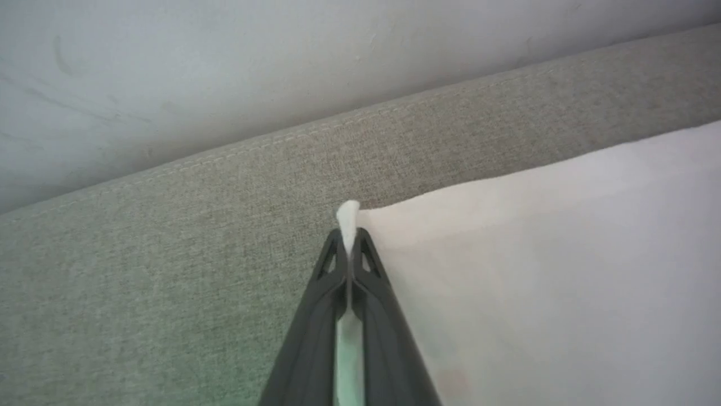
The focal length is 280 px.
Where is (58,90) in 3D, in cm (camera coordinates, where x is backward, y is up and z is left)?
(-17.6, 7.3, 20.3)

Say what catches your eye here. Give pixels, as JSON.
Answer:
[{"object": "white garment", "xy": [507, 254]}]

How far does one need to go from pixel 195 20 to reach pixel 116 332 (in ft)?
0.529

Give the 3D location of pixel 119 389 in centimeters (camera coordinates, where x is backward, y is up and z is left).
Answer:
(-10.3, -7.5, 9.4)

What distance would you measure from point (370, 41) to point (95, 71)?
181 mm

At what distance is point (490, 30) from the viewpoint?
0.198m

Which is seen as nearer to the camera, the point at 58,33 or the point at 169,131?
the point at 58,33

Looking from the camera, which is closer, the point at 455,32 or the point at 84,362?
the point at 84,362

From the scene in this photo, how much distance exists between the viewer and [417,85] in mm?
246

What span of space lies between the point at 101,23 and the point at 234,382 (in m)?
0.191

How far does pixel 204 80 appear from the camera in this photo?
197 mm

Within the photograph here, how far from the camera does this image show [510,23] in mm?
195

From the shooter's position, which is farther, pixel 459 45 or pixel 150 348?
pixel 459 45

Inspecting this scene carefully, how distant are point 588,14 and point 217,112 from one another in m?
0.301

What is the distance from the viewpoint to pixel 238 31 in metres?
0.164

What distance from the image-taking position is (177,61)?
17.6 cm

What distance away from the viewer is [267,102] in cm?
23.2

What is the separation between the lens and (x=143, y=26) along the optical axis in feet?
0.488
